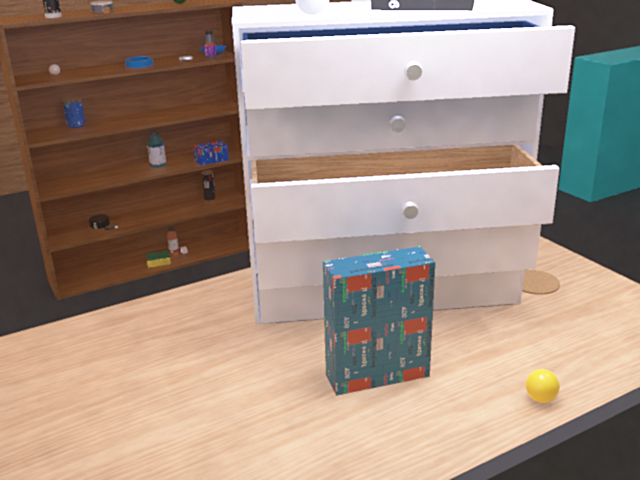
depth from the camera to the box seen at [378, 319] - 113.4 cm
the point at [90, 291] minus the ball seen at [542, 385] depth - 189.3 cm
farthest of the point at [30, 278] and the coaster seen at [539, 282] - the point at [30, 278]
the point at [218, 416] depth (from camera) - 113.6 cm
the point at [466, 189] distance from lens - 116.8 cm
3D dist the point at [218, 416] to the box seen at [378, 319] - 29.6 cm
